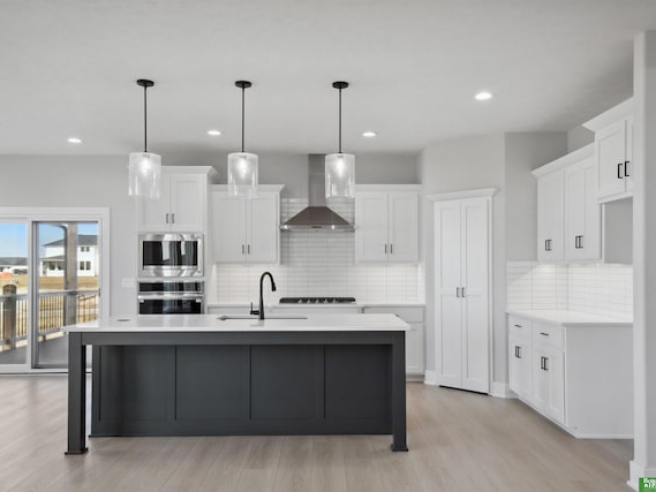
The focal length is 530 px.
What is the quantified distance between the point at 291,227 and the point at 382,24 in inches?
136

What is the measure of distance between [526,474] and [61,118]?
4.96 metres

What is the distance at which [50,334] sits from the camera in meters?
6.67

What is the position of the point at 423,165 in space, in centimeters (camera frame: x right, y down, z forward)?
(116, -98, 643)

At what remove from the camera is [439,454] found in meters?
3.81

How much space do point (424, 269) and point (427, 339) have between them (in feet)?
2.74

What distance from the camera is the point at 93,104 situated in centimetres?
463

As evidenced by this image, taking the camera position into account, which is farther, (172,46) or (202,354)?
(202,354)

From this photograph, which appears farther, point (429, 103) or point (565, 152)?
point (565, 152)

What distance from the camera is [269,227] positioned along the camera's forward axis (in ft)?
21.4

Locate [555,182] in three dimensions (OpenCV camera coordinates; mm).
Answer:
(2175, -608, 5082)

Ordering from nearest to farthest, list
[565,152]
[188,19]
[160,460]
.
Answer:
[188,19] → [160,460] → [565,152]

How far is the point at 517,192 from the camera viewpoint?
18.2ft

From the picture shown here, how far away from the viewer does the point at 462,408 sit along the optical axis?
505 centimetres

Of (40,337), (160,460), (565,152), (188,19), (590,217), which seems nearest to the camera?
(188,19)

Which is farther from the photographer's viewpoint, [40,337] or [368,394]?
[40,337]

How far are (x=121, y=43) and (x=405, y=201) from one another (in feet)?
12.9

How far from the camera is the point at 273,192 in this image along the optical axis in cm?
651

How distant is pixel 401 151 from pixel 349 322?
3.20 metres

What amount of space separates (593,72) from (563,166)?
1.15 metres

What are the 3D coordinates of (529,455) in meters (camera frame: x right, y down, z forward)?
(1.44, 1.50, 3.79)

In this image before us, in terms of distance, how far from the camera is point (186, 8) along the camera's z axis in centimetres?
293

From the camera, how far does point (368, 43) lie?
3404 mm
